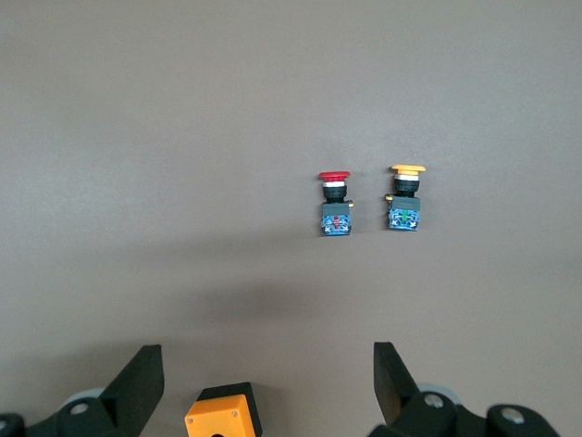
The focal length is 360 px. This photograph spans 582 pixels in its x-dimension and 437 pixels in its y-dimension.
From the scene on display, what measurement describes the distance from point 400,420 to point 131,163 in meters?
0.478

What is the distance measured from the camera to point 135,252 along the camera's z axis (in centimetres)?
49.6

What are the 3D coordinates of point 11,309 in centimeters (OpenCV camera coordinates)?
(-41.4, 13.5, 52.6)

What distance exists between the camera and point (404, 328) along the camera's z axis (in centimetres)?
46.0

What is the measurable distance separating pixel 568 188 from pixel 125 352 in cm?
61.9

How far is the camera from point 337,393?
47.8cm

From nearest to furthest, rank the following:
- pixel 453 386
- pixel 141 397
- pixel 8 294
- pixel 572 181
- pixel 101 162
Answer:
pixel 141 397
pixel 572 181
pixel 453 386
pixel 101 162
pixel 8 294

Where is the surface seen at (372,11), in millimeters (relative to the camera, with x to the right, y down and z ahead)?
(98, -250, 430)

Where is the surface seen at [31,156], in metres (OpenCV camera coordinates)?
(-0.366, -0.087, 0.501)

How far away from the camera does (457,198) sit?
43.8 cm

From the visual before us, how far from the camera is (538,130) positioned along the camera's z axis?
42.0cm

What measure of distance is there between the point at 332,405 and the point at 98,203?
0.424 meters

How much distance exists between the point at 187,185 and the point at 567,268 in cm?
48.8

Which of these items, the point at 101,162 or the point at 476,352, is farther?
the point at 101,162

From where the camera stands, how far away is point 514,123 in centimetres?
42.3

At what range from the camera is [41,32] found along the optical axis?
1.584 ft

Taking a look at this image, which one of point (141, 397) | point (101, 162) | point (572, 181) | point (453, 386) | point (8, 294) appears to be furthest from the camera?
point (8, 294)

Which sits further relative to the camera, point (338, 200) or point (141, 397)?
point (338, 200)

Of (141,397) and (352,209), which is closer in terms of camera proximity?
(141,397)

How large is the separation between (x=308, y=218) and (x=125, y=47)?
0.331 m

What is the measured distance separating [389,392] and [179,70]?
1.515 feet

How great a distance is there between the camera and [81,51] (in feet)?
1.570

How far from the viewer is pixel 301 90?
44.9 cm
